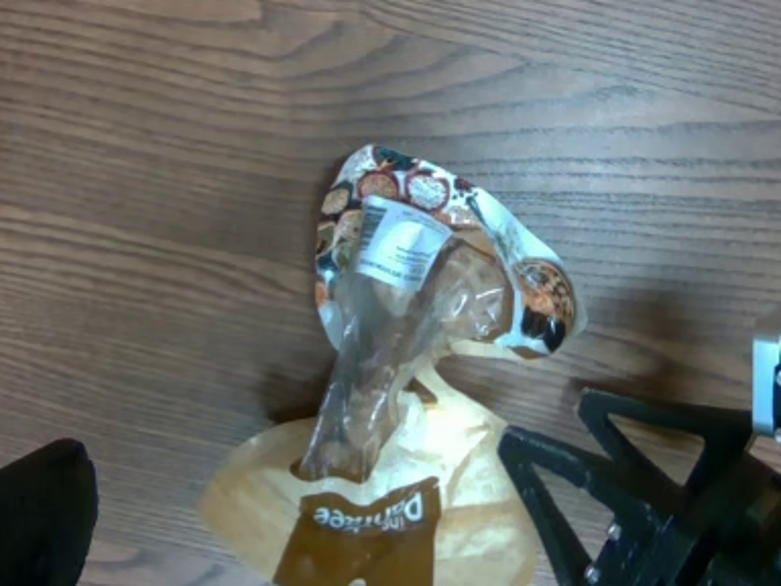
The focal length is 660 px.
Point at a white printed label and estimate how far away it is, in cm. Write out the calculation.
Location: (401, 241)
Edges: (386, 281), (411, 208)
Size in pixels = sqrt((411 - 386)**2 + (281 - 208)**2) = 77 px
True size ~ 3.5 cm
Distance from the camera = focal length * true size / size in pixels = 660 * 3.5 / 77 = 30.0 cm
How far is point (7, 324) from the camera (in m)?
0.331
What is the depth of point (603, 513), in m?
0.337
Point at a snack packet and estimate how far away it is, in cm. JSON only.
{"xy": [361, 501], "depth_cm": 28.8}
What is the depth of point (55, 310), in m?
0.331
